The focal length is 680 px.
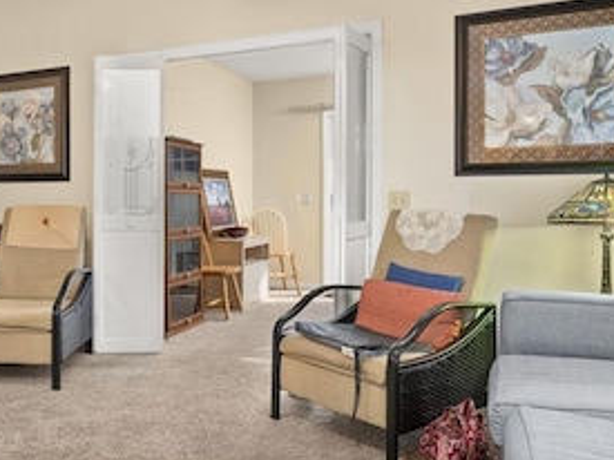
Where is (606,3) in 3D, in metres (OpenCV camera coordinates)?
(1.60, -1.27, 4.15)

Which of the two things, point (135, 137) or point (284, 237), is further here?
point (284, 237)

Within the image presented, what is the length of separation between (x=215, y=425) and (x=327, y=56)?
4604mm

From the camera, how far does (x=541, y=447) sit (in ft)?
5.78

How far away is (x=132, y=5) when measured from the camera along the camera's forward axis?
4628mm

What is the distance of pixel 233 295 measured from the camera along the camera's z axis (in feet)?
20.6

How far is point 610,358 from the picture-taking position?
2771 millimetres

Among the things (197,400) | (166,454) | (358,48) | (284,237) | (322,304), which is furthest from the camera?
(284,237)

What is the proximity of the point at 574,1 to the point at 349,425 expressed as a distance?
2713 millimetres

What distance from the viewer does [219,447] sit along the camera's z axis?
9.28 feet

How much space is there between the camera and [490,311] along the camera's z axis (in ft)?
10.3

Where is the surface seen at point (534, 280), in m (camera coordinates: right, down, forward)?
(1.26, 0.28, 4.32)

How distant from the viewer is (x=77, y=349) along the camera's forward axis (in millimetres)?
4086

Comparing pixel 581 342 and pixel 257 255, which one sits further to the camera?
pixel 257 255

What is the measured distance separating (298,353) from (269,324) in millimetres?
2611

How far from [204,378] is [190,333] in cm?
134

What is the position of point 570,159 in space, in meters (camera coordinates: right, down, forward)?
(1.43, -0.41, 4.21)

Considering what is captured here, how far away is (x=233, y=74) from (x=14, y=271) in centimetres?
412

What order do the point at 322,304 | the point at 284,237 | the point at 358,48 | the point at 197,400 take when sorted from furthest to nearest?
1. the point at 284,237
2. the point at 322,304
3. the point at 358,48
4. the point at 197,400

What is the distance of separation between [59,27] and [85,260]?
176cm

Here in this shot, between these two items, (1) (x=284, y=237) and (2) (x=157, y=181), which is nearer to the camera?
(2) (x=157, y=181)

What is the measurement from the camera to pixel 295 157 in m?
8.15

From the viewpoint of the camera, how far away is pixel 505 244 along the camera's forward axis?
436cm
